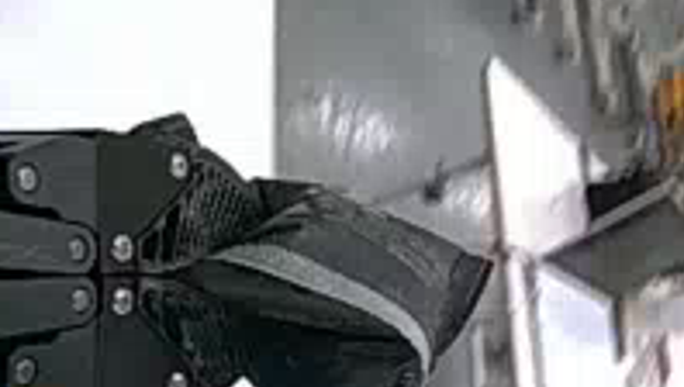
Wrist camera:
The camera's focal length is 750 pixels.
relative depth the spot at pixel (392, 126) wrt the spot at pixel (595, 260):
1.21m
the spot at pixel (450, 25)-the spot at pixel (537, 164) closer to camera:
the spot at pixel (537, 164)
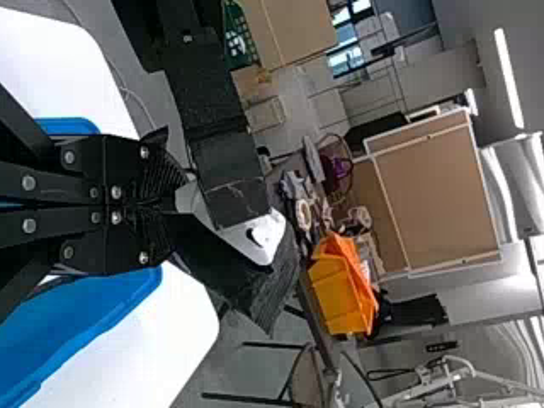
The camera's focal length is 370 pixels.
the spot at pixel (439, 318)-the spot at pixel (410, 230) closer to camera:
the spot at pixel (410, 230)
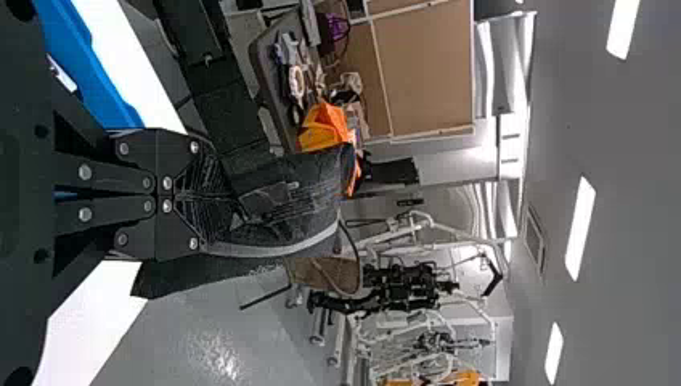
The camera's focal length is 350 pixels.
the spot at pixel (545, 92)-the spot at pixel (159, 348) closer to camera:
the spot at pixel (159, 348)
